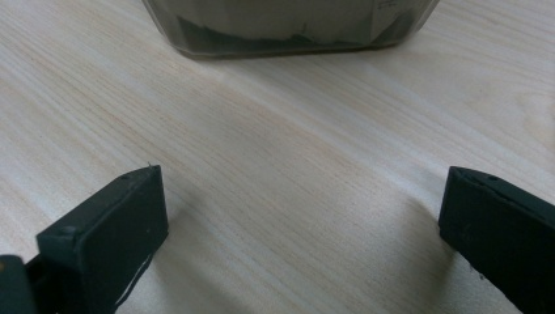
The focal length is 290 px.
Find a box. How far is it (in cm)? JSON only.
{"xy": [288, 25], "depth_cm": 11.4}
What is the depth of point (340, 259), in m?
0.092
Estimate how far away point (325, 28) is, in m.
0.117
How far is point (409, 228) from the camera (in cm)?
9.6
